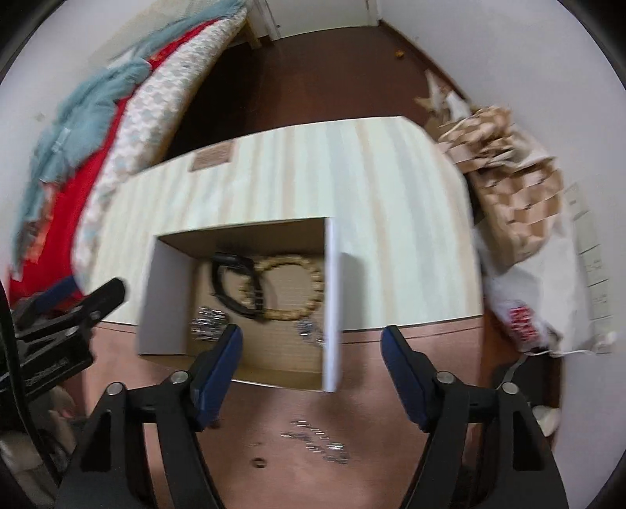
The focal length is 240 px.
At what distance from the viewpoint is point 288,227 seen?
7.38 inches

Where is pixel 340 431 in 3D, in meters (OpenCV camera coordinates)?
(0.027, 0.155, 0.186)

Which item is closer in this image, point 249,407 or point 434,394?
point 434,394

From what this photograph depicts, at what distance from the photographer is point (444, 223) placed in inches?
8.68

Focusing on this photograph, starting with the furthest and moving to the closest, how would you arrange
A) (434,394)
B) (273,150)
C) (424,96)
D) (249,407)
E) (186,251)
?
(424,96), (273,150), (186,251), (249,407), (434,394)

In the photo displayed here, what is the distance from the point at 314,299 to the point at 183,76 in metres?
0.849

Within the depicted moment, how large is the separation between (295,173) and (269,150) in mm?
61

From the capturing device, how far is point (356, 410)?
0.190 metres

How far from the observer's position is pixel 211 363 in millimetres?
81

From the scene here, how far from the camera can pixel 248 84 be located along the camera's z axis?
3.756ft

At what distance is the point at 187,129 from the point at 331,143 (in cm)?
128.2

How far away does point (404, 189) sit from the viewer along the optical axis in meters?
0.239

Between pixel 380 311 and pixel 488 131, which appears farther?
pixel 488 131

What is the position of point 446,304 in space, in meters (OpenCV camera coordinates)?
(0.127, 0.037, 0.201)

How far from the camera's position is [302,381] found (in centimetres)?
16.7

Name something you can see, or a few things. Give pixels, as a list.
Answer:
- silver chain (317,435)
- small ring (258,461)
- white plastic bag (527,313)

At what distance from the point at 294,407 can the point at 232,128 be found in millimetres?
1210

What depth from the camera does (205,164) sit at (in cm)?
31.8
